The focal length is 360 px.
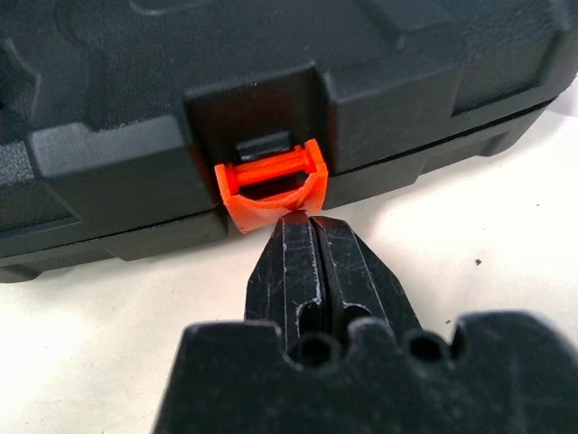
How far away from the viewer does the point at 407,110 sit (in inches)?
3.90

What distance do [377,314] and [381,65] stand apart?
64 millimetres

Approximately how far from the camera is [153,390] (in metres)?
0.11

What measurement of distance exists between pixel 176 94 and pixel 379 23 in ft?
0.19

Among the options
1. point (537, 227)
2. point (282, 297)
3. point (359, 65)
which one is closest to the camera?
point (282, 297)

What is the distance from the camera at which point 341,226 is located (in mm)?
105

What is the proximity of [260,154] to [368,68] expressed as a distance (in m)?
0.04

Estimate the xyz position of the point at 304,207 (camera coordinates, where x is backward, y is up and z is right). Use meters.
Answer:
(-0.117, 0.003, 0.007)

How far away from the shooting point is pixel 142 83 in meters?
0.09

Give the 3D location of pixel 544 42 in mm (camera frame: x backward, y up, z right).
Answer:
(-98, 48, 72)

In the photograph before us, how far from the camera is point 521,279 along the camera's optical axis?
11.6 cm

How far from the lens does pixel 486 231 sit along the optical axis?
4.96 inches

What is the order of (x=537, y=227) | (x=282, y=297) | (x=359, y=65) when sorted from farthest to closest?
1. (x=537, y=227)
2. (x=359, y=65)
3. (x=282, y=297)

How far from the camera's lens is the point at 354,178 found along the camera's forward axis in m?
0.12

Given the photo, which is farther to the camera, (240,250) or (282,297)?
(240,250)

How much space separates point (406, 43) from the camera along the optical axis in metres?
0.09

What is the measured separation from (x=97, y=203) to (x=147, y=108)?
0.03m

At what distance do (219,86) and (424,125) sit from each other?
0.06 metres

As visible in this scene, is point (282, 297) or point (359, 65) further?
point (359, 65)

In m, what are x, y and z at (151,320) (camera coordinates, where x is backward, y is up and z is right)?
(-0.121, -0.036, -0.045)

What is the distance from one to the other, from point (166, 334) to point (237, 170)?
0.198 feet

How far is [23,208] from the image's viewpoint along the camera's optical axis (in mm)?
96

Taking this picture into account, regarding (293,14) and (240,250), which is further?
(240,250)
